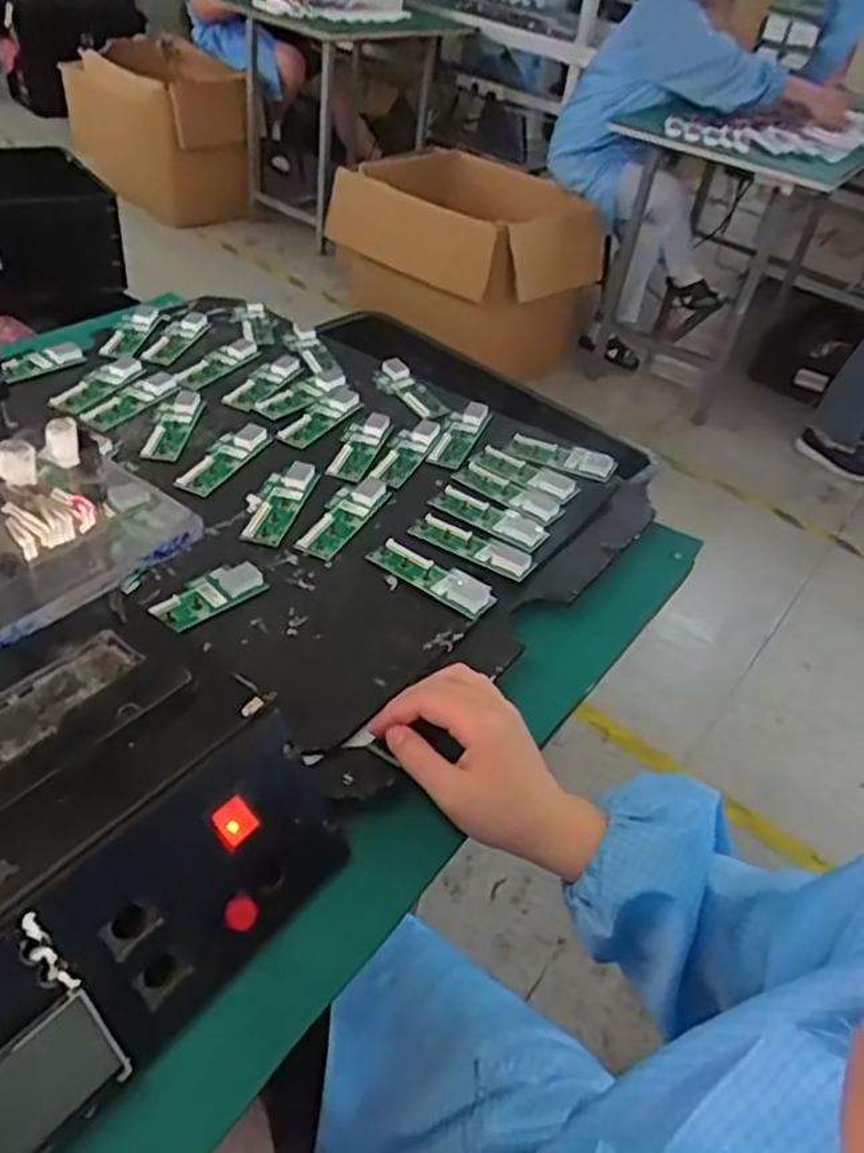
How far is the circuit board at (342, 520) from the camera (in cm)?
64.0
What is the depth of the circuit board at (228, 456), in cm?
68.1
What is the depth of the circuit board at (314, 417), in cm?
75.3
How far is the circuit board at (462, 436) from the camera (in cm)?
74.4
